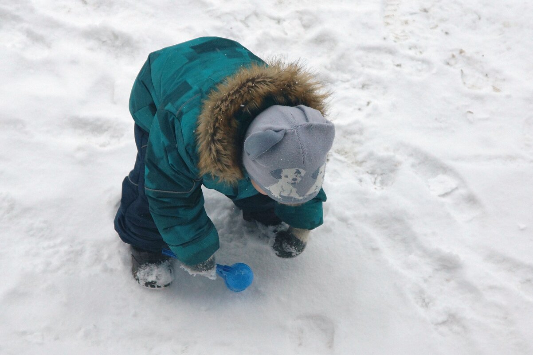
The physical width of the gray knit hat comes out to 0.19 m.
Of the pair the snow boot at (151, 268) and the gray knit hat, the one farther out is the snow boot.
The straight-line distance between the snowball mold scoop at (229, 273) and the snow boot at (151, 268) is 0.20 m.
